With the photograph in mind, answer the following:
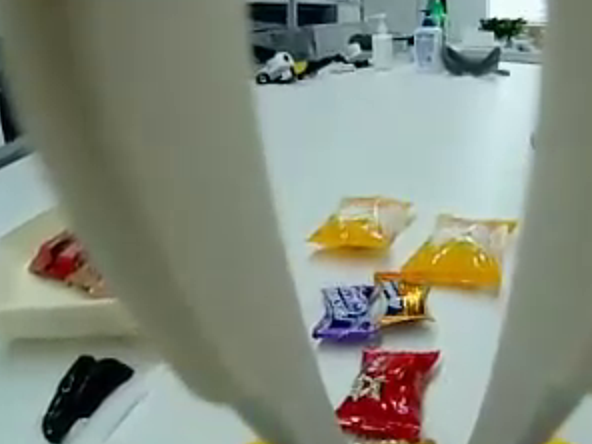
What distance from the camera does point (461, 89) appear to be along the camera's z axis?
806mm

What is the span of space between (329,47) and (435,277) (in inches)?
127.17

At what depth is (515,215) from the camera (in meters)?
0.262

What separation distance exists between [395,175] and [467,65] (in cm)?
84.6

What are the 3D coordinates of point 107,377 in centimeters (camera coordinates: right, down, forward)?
(-8.7, 6.5, 16.5)

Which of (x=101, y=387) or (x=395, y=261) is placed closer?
(x=101, y=387)

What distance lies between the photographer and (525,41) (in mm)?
2844

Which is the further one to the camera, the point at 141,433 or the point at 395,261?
the point at 395,261

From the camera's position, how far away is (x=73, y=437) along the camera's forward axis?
14.3 centimetres

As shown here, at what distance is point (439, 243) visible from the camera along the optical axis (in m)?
0.212

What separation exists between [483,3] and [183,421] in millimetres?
4948

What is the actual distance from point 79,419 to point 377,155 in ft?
1.151

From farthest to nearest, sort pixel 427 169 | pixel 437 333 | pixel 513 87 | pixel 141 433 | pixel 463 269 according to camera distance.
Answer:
pixel 513 87 > pixel 427 169 > pixel 463 269 > pixel 437 333 > pixel 141 433

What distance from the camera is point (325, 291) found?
203mm

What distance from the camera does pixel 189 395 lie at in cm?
16.0

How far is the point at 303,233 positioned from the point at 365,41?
1.410 meters

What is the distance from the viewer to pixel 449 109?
1.994ft

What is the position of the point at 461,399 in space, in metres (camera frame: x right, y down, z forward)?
(0.057, 0.065, 0.135)

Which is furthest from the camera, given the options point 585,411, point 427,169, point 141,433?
point 427,169

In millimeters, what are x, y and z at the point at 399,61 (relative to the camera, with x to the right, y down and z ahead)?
(322, -544, 1318)

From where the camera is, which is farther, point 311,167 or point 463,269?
point 311,167

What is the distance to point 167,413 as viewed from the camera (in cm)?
15.2

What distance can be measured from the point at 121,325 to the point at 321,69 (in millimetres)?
1174
